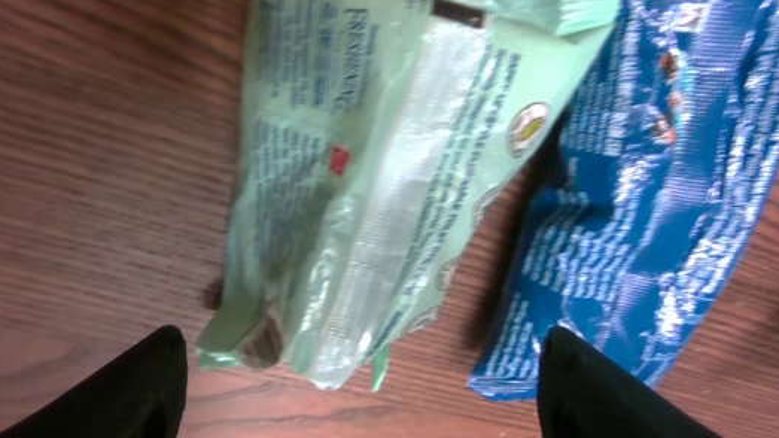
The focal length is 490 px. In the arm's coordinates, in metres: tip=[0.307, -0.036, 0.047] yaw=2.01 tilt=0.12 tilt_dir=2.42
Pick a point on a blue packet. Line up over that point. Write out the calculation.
Blue packet: at (690, 102)
Going straight down, the gripper lands at: (344, 301)
Error right in the picture: about 0.078 m
Error up in the picture: about 0.044 m
Picture right, in the arm's axes = (cos(yaw), sin(yaw)) = (cos(2.01), sin(2.01)) = (-0.425, 0.905)
Picture up, in the arm's axes = (-sin(yaw), cos(yaw)) = (-0.905, -0.425)
Move = error right * picture right + error up * picture up = 0.078 * (-0.425, 0.905) + 0.044 * (-0.905, -0.425) = (-0.073, 0.052) m
Goal = tip + move = (0.307, -0.036) + (-0.073, 0.052) = (0.234, 0.016) m
Length of the move = sqrt((-0.073)^2 + 0.052^2) = 0.090 m
Lined up before moving (within 0.02 m)? 0.090 >= 0.02, so no
